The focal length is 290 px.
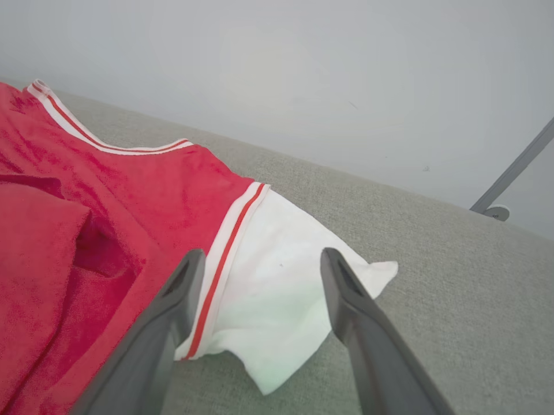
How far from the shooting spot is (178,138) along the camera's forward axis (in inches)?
12.01

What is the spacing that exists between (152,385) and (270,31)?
40.4 cm

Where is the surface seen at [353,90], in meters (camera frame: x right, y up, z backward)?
(0.105, 0.161, -0.401)

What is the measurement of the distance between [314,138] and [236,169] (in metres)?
0.212

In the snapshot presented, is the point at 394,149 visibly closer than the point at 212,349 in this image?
No

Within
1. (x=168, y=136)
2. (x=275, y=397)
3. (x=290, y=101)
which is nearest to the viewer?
(x=275, y=397)

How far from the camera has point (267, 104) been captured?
0.430m

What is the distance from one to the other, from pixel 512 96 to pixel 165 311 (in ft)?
1.573

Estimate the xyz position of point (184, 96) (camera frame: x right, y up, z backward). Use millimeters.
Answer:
(-146, 176, -441)

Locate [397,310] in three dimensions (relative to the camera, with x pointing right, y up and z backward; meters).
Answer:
(0.084, -0.073, -0.207)

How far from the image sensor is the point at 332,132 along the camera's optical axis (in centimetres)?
44.7

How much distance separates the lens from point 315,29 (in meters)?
0.355

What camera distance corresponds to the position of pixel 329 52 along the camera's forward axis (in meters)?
0.371

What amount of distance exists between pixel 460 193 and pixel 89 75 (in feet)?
2.091

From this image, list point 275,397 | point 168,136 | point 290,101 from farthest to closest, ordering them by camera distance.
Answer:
point 290,101 > point 168,136 > point 275,397

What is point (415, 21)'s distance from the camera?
1.099ft

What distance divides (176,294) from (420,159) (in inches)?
18.17

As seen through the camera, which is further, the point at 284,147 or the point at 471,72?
the point at 284,147

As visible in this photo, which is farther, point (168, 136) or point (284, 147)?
point (284, 147)

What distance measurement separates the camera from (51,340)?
0.413 ft

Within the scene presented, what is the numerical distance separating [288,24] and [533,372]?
413mm

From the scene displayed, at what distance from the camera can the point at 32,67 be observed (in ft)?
1.438

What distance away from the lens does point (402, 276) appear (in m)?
0.232
